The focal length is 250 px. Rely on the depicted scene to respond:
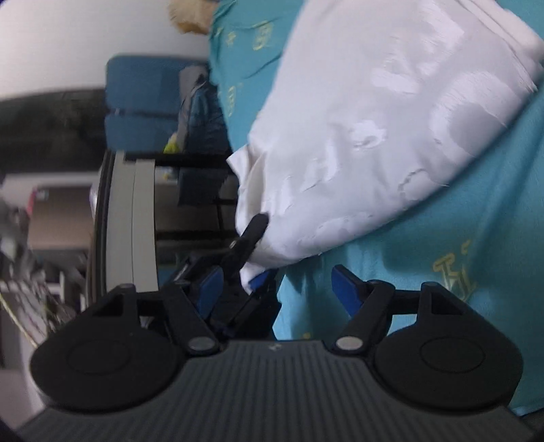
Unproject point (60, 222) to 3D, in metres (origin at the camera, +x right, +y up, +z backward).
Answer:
(-1.784, -0.100, -1.516)

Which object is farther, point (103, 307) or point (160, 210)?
point (160, 210)

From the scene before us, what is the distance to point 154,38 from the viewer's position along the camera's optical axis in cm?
98.7

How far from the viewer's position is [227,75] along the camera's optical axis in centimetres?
58.6

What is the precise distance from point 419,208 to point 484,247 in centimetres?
5.7

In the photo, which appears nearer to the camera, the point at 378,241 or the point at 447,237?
the point at 447,237

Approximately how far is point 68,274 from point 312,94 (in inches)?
109.64

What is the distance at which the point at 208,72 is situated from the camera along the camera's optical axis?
101.4cm

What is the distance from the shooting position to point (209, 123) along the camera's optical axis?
3.617ft

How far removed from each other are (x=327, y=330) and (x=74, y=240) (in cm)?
211.5

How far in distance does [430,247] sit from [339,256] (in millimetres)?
96

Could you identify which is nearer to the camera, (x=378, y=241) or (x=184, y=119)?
(x=378, y=241)

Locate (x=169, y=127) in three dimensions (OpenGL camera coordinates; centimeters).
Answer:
(-65.7, 50.6, -138.9)

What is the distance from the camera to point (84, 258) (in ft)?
5.63

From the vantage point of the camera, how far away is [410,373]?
0.136 ft

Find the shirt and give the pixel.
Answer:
(391,129)

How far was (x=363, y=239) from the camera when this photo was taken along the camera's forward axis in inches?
8.00

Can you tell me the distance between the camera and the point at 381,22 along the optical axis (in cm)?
12.9
